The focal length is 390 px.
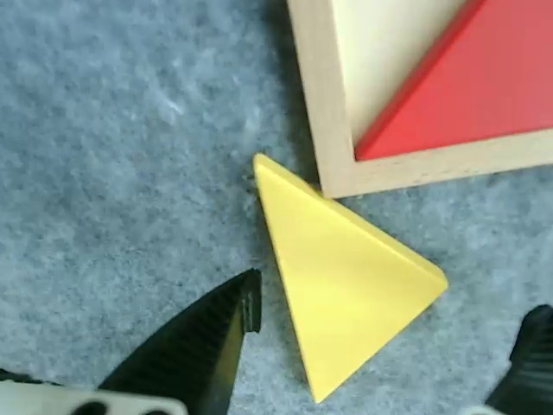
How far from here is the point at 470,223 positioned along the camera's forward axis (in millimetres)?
122

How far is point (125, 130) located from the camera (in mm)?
110

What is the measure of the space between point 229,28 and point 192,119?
2.6 centimetres

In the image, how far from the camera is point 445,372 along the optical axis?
0.147 metres

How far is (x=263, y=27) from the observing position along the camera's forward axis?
0.324 feet

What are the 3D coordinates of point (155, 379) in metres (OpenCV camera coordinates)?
(-0.028, 0.036, 0.082)

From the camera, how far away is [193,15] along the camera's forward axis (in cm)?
9.8

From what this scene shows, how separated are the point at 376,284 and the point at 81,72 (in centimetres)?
10.3

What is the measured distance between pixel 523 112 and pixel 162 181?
99mm

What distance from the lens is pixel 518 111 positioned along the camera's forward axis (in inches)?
3.89

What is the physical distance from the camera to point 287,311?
136 mm

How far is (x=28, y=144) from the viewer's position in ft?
0.366

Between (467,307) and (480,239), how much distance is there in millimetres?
27

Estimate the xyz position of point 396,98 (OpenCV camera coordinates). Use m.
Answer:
(0.028, -0.028, 0.101)

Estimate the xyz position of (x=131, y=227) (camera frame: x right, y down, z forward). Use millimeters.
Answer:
(-49, 6, 123)

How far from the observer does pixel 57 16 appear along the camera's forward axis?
0.322ft

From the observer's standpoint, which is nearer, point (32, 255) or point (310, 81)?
point (310, 81)

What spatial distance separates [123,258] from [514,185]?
12.4 centimetres

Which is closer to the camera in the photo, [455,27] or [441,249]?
[455,27]

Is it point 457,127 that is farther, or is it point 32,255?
point 32,255

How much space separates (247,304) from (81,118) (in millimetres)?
70
